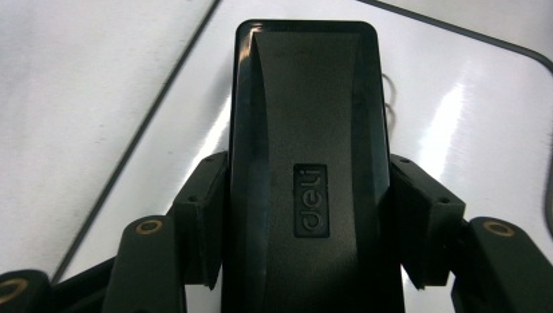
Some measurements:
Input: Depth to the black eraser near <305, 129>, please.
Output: It's roughly 7.9 cm from the lens.
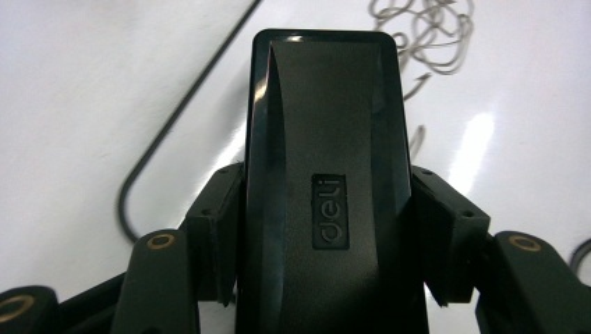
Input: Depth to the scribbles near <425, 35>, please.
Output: It's roughly 13.5 cm from the lens.
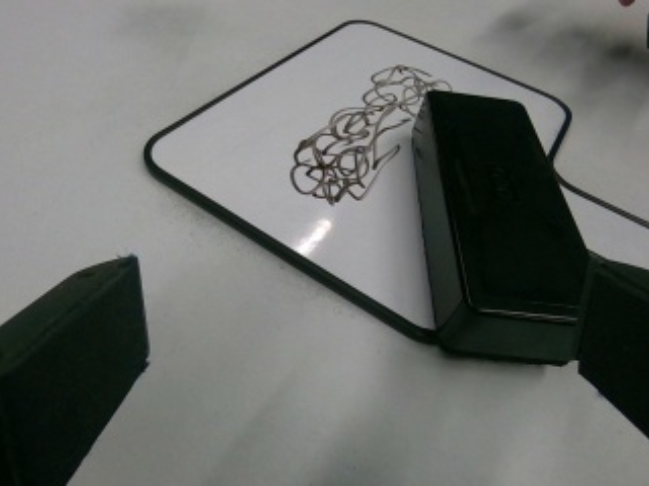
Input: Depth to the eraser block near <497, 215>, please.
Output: It's roughly 15.5 cm from the lens.
